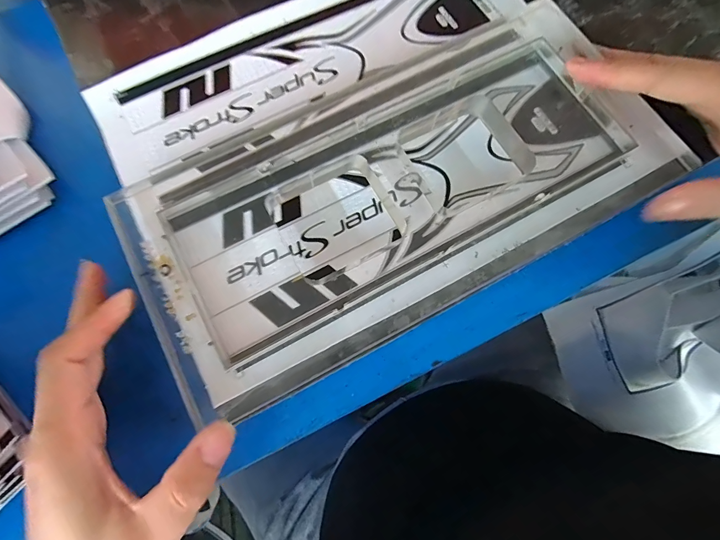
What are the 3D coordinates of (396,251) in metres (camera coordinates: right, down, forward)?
(0.021, -0.010, 0.225)

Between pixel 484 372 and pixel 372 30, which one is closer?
pixel 372 30

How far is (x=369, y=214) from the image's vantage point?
0.784 feet

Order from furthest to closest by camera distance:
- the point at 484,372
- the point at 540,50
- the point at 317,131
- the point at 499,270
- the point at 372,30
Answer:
1. the point at 484,372
2. the point at 372,30
3. the point at 540,50
4. the point at 317,131
5. the point at 499,270

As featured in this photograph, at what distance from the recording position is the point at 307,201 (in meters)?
0.24

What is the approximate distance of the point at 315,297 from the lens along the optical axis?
0.21 metres

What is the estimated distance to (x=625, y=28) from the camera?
300mm

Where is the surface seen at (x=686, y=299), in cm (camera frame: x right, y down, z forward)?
(36.1, 3.4, 43.5)

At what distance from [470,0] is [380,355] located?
279 millimetres

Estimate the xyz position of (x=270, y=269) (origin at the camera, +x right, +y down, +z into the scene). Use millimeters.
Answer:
(-54, 0, 218)

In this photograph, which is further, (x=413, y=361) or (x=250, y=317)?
(x=413, y=361)

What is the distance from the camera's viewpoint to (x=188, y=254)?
215 millimetres

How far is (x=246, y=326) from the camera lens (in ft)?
0.67

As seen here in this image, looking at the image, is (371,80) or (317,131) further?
(371,80)

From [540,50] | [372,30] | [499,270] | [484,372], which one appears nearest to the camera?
[499,270]

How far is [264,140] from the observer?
244 millimetres

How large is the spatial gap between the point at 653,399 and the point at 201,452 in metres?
0.48

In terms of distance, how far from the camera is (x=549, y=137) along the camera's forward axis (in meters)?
0.25

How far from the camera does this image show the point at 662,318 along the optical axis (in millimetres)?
411

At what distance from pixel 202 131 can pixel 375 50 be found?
0.14 meters

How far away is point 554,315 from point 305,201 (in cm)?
39.1

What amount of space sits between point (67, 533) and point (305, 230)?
0.605 ft

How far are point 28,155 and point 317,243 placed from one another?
22.3 centimetres
